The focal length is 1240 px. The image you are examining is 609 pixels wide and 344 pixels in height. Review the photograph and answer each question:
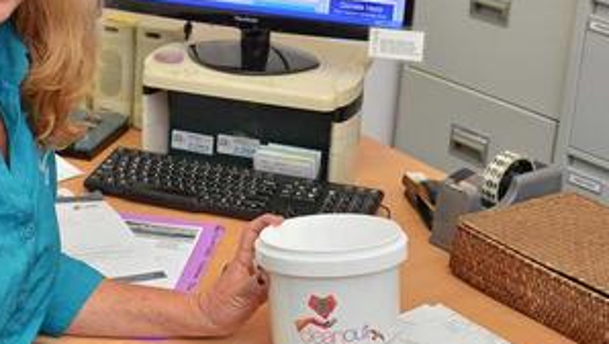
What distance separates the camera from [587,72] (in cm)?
253

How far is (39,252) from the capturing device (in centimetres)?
144

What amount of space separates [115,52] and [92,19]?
49cm

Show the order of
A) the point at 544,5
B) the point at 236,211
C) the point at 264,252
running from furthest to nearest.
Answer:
the point at 544,5, the point at 236,211, the point at 264,252

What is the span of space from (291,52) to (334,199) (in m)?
0.35

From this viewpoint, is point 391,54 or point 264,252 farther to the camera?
point 391,54

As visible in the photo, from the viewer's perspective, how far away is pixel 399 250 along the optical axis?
1.32 metres

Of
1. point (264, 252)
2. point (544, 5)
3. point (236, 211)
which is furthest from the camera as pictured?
point (544, 5)

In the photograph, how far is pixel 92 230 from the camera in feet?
5.59

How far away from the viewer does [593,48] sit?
2505mm

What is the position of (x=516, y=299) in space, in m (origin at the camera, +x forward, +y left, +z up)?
(1.54, -0.26, -0.15)

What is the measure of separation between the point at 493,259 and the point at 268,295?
0.32m

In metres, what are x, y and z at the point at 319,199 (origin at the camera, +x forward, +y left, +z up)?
(1.77, -0.02, -0.04)

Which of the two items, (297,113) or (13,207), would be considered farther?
(297,113)

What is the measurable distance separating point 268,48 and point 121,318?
63 centimetres

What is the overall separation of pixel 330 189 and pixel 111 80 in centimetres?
49

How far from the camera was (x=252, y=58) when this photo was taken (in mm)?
1956

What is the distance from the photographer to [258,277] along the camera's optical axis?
1.43m

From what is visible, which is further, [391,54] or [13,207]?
[391,54]

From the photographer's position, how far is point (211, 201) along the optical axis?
1.77 meters

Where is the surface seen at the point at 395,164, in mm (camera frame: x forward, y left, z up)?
(1999, -144, 12)

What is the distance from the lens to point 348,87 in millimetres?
1858

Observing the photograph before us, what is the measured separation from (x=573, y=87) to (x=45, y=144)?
136 centimetres
